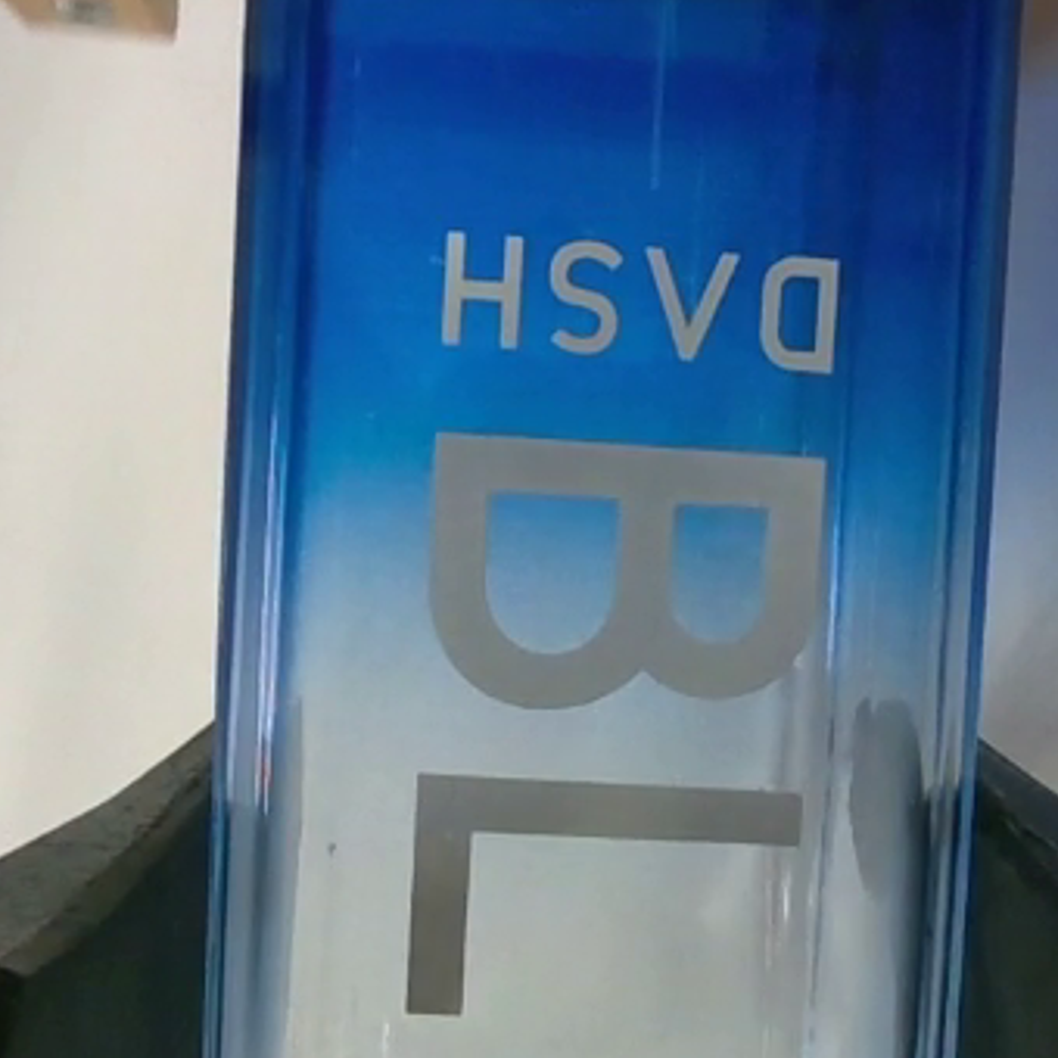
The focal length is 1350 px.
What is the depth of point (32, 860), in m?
0.097
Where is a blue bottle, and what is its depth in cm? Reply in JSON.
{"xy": [633, 35], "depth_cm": 10.2}
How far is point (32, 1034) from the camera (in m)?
0.075
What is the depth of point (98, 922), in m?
0.085
